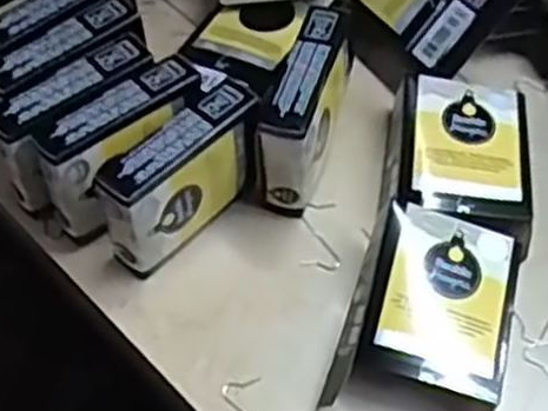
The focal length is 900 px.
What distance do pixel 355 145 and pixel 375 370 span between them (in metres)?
0.122

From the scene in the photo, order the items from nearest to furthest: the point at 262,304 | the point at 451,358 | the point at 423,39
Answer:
the point at 451,358 < the point at 262,304 < the point at 423,39

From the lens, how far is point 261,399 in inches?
13.81

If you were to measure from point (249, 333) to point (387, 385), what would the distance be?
0.060m

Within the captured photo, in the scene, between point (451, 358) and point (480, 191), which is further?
point (480, 191)

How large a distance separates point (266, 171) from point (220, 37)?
8.9cm

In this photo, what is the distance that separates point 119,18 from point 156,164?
0.273 feet

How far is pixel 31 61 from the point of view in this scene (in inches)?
14.79

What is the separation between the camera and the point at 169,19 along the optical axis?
0.468 m

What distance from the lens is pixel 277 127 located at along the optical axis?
14.21 inches

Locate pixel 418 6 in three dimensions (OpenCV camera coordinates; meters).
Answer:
(0.067, -0.092, 0.433)

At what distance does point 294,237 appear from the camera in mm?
396

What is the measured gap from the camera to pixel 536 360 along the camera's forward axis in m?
0.365

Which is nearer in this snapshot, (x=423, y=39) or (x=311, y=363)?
(x=311, y=363)

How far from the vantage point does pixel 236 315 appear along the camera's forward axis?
0.374m

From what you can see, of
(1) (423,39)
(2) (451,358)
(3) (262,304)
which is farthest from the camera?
(1) (423,39)

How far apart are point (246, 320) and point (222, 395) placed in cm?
3.5

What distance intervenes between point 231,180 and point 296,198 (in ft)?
0.095

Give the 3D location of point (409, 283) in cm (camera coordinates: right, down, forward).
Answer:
(5.2, 3.0, 35.0)

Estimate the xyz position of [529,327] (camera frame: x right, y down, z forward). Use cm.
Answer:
(10.3, 5.0, 37.3)

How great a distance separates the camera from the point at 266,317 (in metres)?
0.373

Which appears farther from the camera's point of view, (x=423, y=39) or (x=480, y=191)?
(x=423, y=39)

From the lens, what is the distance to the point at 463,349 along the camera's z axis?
344mm
